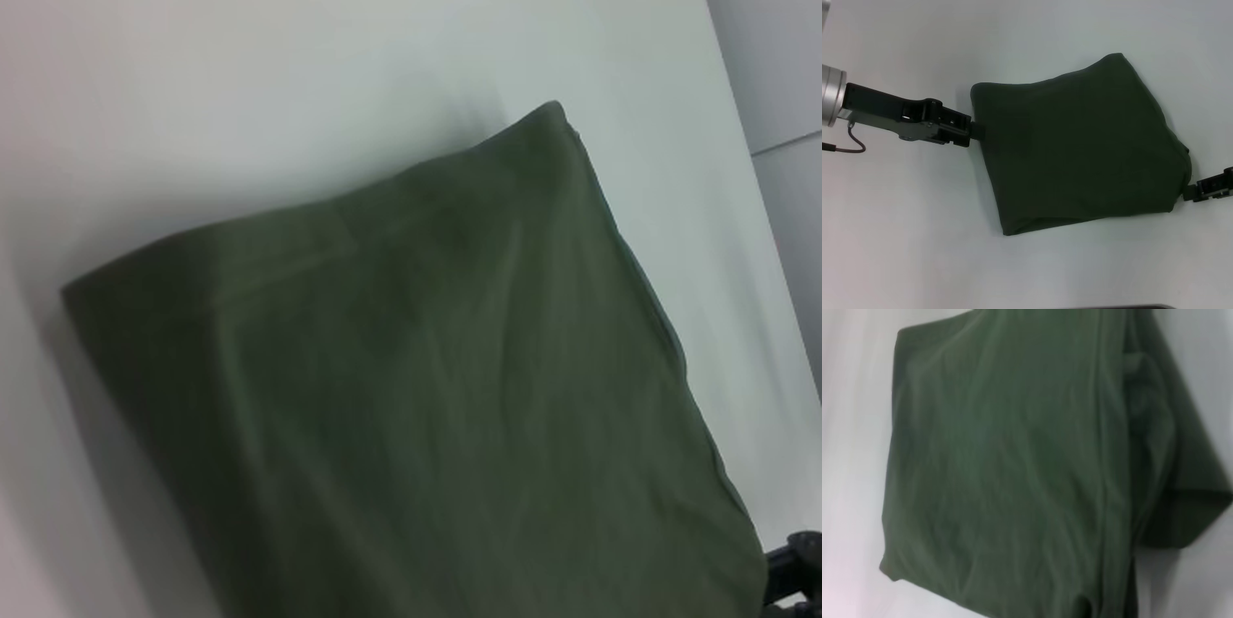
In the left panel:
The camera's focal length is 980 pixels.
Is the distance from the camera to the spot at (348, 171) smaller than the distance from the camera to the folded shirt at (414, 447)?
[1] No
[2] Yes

1

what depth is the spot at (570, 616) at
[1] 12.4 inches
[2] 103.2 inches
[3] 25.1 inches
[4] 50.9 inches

1

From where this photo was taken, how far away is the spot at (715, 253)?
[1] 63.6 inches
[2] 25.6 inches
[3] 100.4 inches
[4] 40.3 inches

2

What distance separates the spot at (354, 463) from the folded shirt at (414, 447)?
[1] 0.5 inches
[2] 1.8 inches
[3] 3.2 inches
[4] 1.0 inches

4

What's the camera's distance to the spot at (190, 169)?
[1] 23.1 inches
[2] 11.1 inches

2

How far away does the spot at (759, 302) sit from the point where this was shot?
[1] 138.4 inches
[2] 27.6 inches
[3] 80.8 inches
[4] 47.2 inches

2

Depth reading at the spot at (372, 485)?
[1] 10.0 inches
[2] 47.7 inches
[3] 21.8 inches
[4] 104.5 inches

1

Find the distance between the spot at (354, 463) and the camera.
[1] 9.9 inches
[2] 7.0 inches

1

